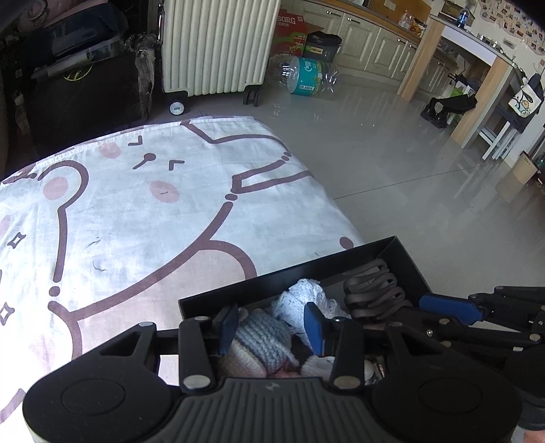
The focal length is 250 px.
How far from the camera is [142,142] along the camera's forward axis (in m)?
0.324

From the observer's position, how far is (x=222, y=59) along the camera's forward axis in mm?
618

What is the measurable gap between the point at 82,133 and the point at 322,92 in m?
0.924

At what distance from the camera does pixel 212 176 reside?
31.4 centimetres

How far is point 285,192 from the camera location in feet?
1.053

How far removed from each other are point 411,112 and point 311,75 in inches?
33.74

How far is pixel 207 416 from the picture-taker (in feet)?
0.155

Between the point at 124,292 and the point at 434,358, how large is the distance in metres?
0.238

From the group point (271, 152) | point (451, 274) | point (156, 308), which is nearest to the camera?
point (156, 308)

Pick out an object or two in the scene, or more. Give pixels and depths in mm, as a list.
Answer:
- grey-blue knit (262, 341): 161 mm

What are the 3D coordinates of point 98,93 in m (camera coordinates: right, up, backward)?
(-0.462, 0.414, -0.465)

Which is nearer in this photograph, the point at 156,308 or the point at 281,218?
the point at 156,308

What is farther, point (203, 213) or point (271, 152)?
point (271, 152)

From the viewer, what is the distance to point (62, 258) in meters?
0.208

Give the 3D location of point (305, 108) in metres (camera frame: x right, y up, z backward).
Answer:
(0.131, 0.545, -0.872)

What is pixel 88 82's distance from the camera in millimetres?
423

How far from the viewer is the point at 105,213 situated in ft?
0.824

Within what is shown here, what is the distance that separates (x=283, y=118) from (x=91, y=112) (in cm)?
61.5
